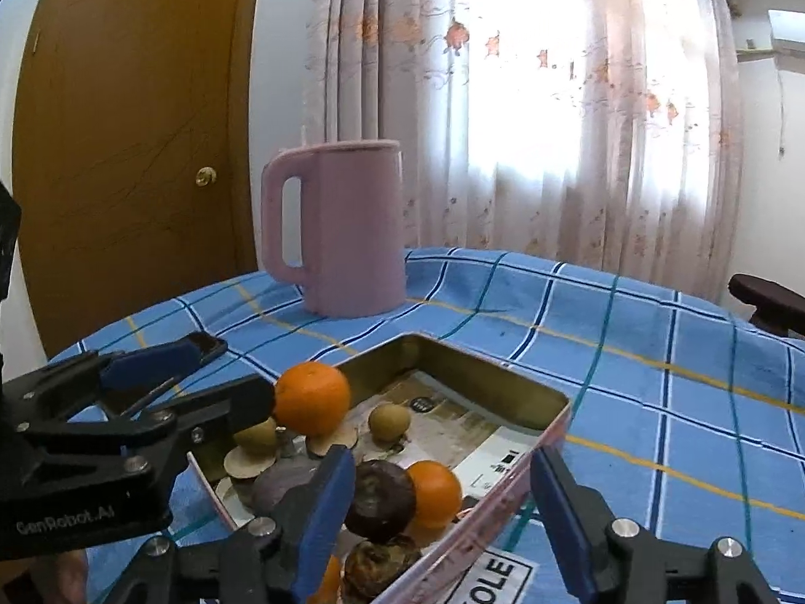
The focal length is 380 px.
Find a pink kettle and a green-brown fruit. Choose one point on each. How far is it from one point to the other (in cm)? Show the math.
Pink kettle: pixel (338, 226), depth ≈ 41.1 cm
Green-brown fruit: pixel (388, 422), depth ≈ 24.7 cm
Offset across the image ≈ 21.1 cm
Depth offset = 41.1 − 24.7 = 16.4 cm
Total distance = √(offset across the image² + depth offset²) = √(21.1² + 16.4²) = 26.7 cm
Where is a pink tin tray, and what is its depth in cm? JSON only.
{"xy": [501, 507], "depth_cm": 17.7}
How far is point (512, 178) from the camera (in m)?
1.182
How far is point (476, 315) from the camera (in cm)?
45.2
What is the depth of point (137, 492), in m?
0.061
